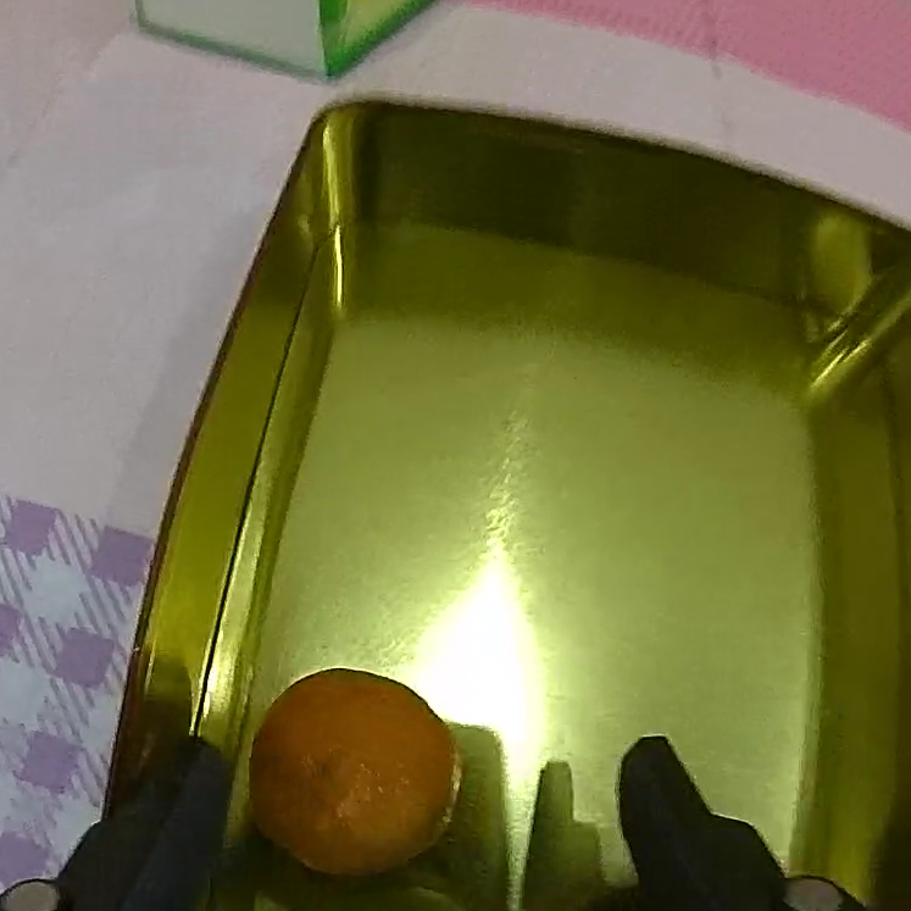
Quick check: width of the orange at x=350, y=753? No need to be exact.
Best guess: 4 centimeters.
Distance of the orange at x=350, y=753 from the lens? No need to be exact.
Around 13 centimeters.
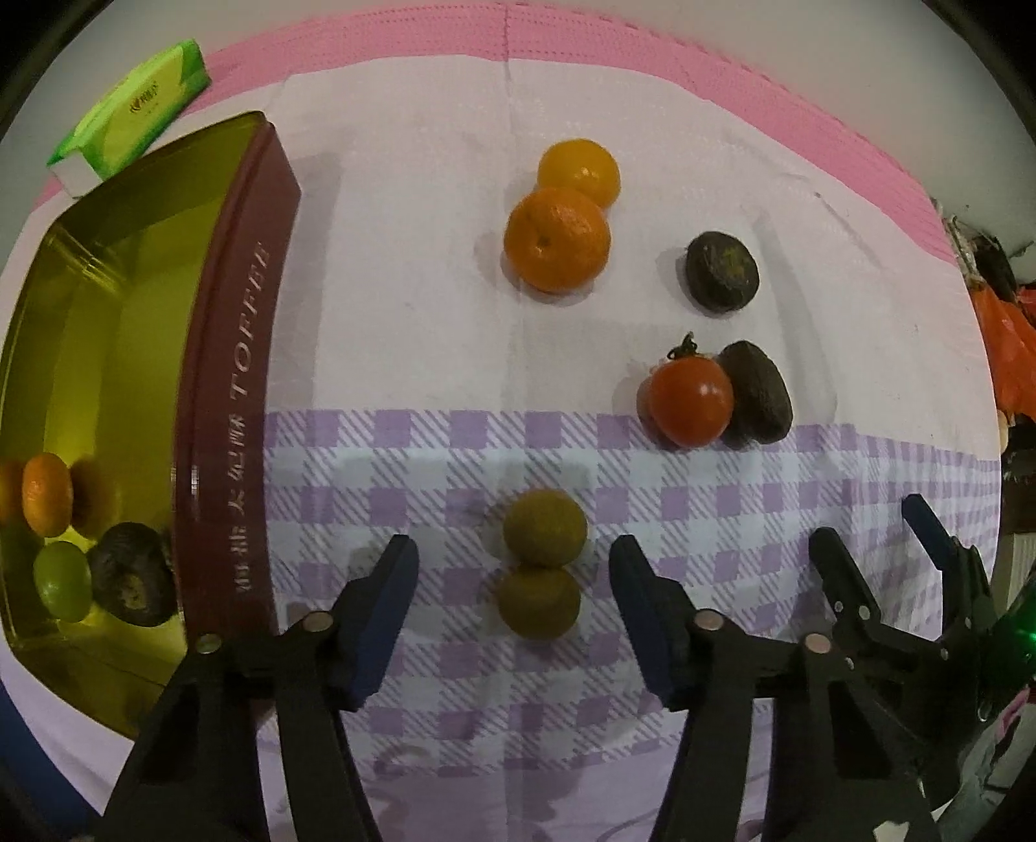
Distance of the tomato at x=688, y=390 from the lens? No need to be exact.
Around 12 centimeters.
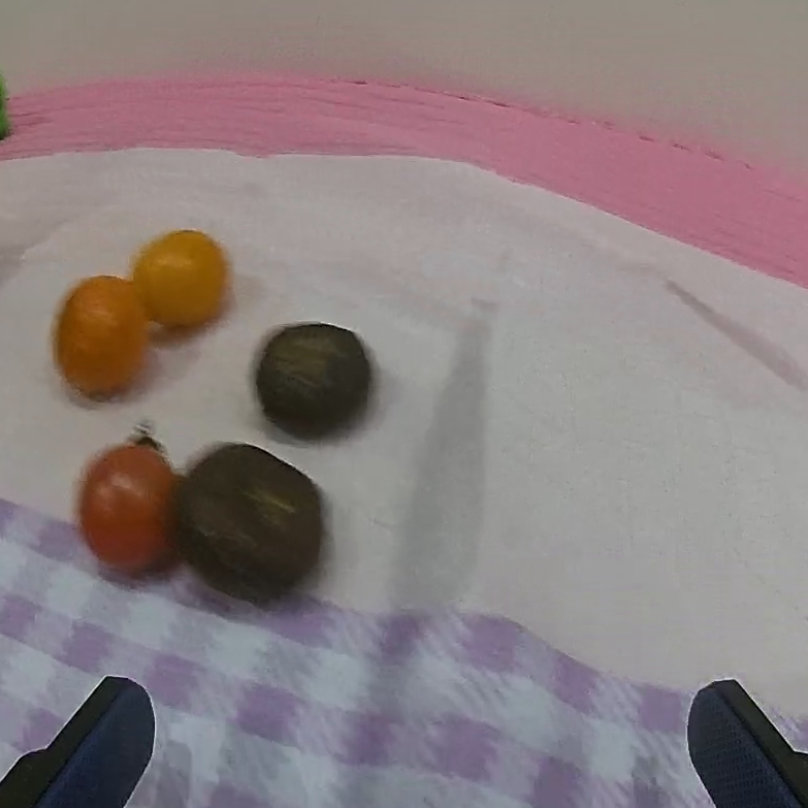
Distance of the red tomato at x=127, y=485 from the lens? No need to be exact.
Around 14 centimeters.
